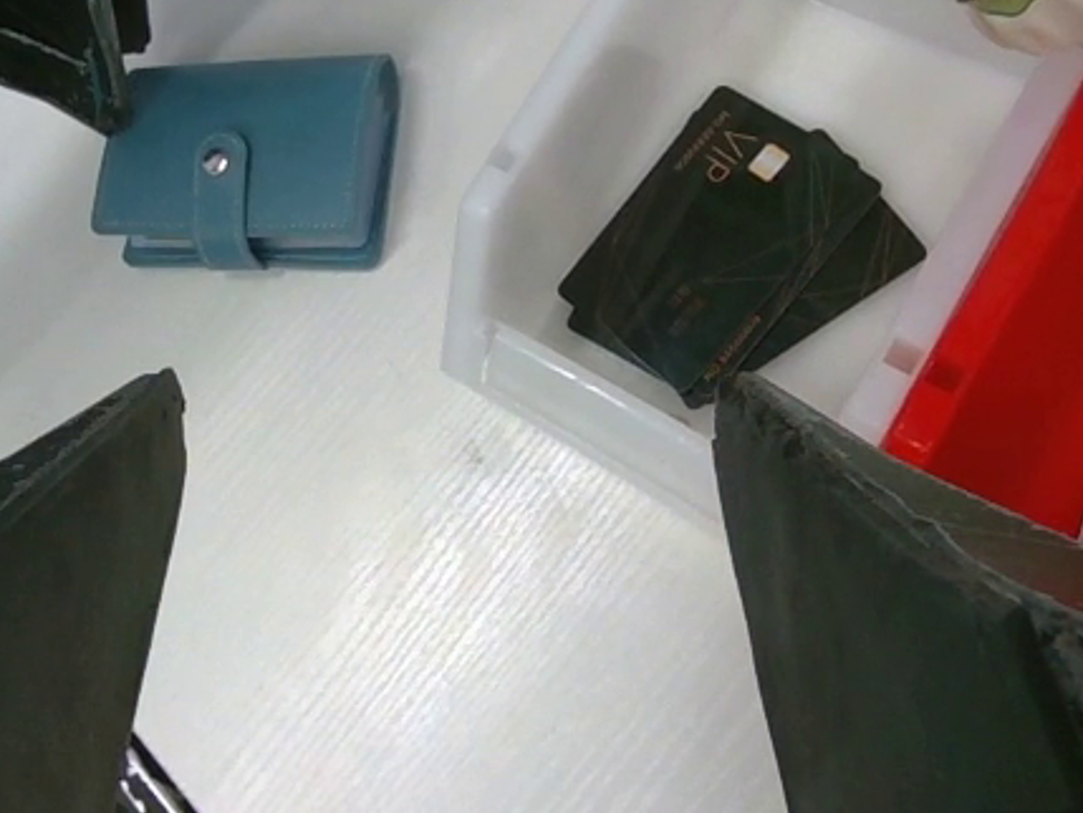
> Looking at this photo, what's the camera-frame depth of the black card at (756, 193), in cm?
approx. 34.3 cm
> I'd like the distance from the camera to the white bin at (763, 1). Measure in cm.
approx. 36.6 cm
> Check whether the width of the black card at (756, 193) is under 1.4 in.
no
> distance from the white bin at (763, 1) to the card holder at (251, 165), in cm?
approx. 18.3 cm
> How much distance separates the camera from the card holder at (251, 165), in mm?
approx. 378 mm
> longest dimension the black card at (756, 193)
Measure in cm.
approx. 9.1 cm
